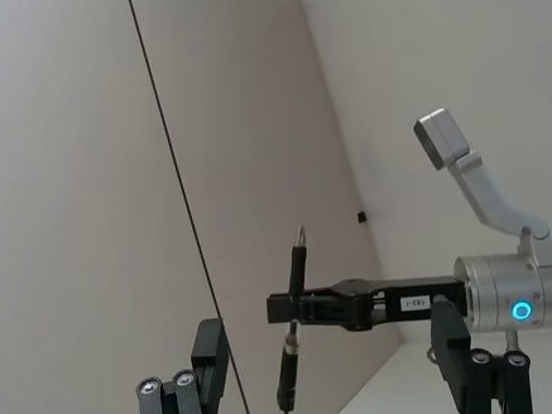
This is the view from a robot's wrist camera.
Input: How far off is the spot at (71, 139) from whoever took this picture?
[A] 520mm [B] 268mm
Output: [A] 520mm
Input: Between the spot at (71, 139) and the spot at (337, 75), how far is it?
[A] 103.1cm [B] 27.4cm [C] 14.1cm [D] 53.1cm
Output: [D] 53.1cm
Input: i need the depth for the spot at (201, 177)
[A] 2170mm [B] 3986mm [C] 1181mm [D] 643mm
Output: [D] 643mm
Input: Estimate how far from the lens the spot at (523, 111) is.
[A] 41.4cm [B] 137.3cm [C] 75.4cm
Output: [C] 75.4cm
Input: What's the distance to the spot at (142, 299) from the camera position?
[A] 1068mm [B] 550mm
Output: [B] 550mm
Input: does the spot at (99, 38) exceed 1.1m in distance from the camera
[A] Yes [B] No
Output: [B] No
